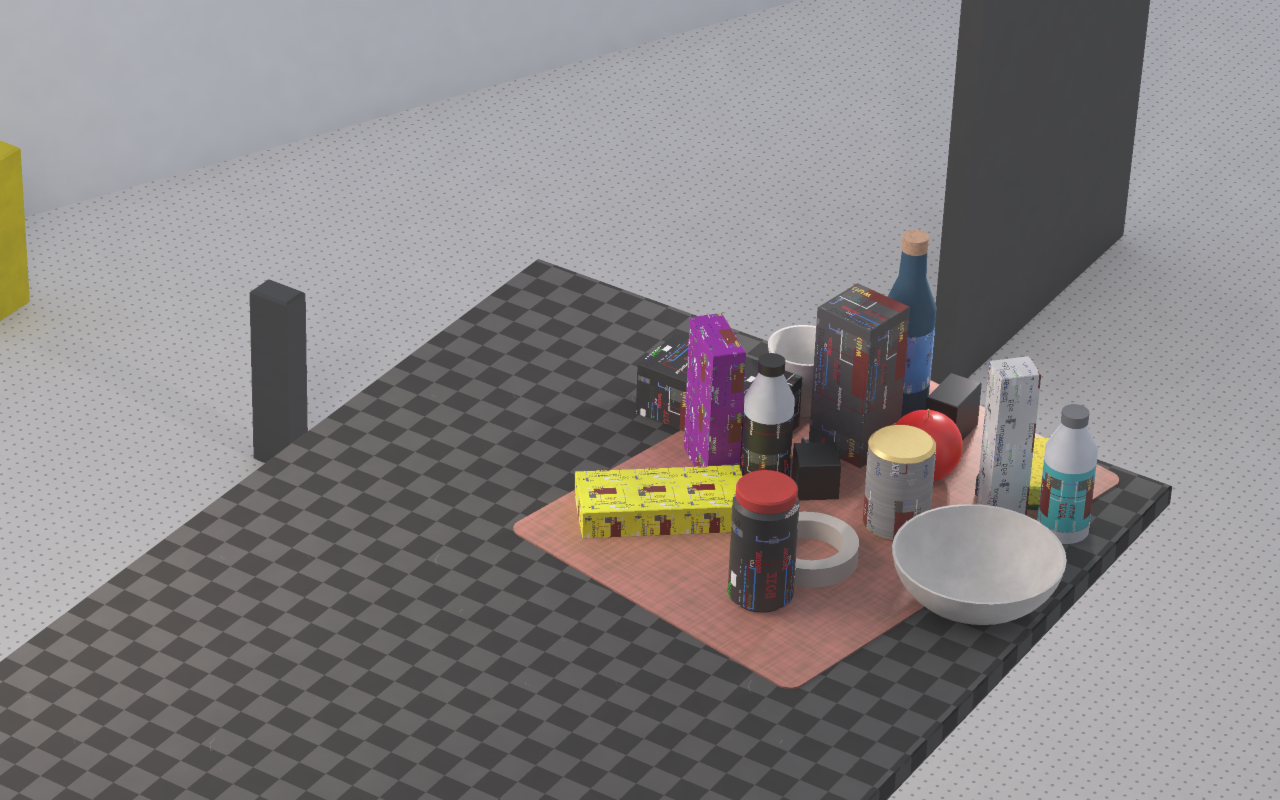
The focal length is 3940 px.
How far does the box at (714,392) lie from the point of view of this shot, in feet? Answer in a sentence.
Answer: Relative to the camera, the box at (714,392) sits at a depth of 14.2 ft.
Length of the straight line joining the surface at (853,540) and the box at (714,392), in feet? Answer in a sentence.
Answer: The real-world distance between the surface at (853,540) and the box at (714,392) is approximately 0.7 ft.
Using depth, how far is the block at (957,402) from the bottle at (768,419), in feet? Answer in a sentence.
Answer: Going straight from the block at (957,402) to the bottle at (768,419) covers 0.8 ft.
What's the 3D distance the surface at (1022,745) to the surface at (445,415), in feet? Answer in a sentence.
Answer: A straight line from the surface at (1022,745) to the surface at (445,415) would be 4.2 ft long.
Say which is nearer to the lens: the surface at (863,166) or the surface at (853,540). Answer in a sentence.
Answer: Between the surface at (853,540) and the surface at (863,166), the nearer to the camera turns out to be the surface at (853,540).
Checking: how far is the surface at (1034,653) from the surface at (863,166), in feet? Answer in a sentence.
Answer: The Euclidean distance from the surface at (1034,653) to the surface at (863,166) measures 4.6 ft.
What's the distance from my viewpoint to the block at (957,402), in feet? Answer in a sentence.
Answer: The block at (957,402) lies at roughly 14.7 ft from the camera.
